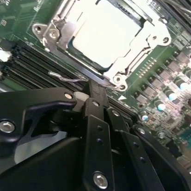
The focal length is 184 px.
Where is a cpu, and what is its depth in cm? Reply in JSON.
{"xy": [107, 35], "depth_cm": 14.9}
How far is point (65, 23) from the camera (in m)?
0.145
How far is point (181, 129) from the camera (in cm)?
21.6
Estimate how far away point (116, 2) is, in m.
0.140
